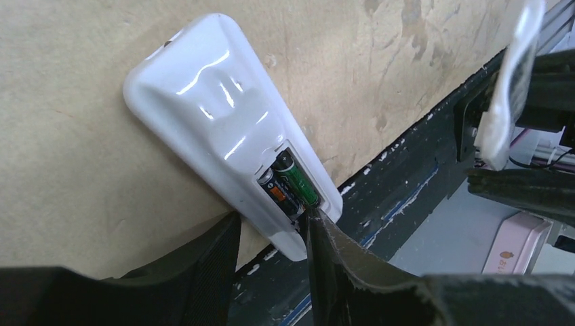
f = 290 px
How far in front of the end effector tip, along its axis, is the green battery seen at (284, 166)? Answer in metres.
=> 0.009 metres along the approach axis.
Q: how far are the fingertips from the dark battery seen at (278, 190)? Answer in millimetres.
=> 15 millimetres from the fingertips.
